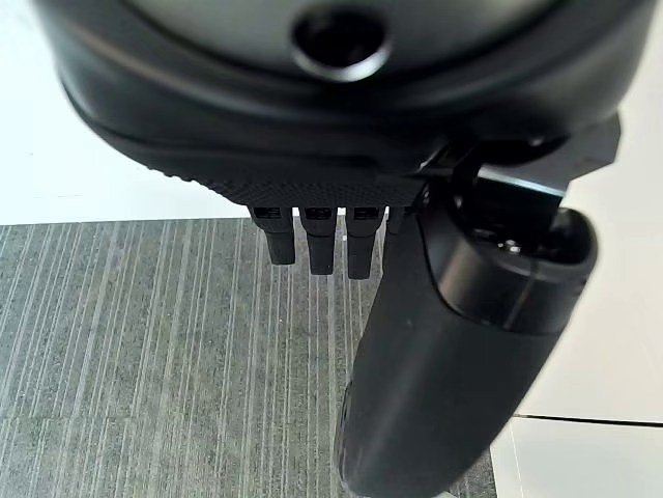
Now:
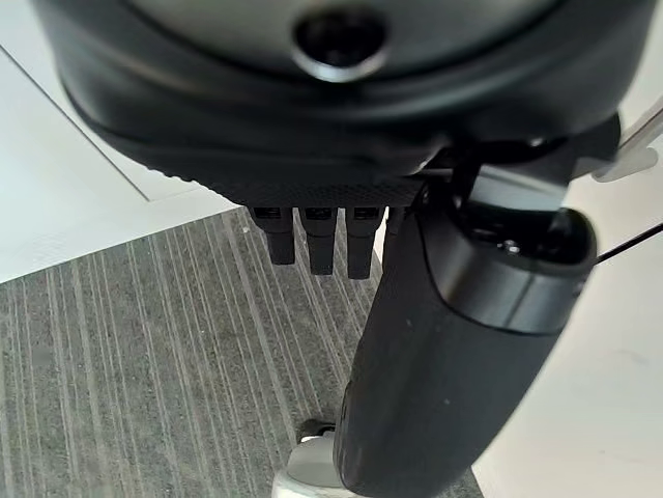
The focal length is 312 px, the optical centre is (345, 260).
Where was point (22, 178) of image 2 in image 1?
hidden
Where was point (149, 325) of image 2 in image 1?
[236, 298]
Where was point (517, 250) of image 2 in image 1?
on the gripper
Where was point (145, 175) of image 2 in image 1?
hidden
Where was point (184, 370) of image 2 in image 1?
[255, 351]
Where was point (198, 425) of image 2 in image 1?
[252, 406]
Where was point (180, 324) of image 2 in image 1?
[263, 306]
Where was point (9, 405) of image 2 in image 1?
[100, 328]
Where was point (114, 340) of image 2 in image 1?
[204, 302]
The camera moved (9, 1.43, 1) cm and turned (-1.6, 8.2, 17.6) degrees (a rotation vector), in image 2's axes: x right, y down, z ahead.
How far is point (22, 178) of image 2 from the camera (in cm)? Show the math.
Match in image 1: hidden, so can't triangulate
Estimated depth ~ 42.3 cm
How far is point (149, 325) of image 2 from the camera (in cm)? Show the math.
Match in image 1: (236, 298)
Lens distortion: small
Without the rotation = (236, 298) rotated by (1.6, -8.2, -17.6) degrees = (201, 331)
Shift in x = 201 - 149 = 52 px
Pixels from centre = 201 - 345 = -144 px
Depth = (focal length * move right - pixels from centre * move ahead) / shift = (312 * 9 - (-144) * 1) / 52 = (2808 - (-144)) / 52 = 2952 / 52 = 56.8 cm
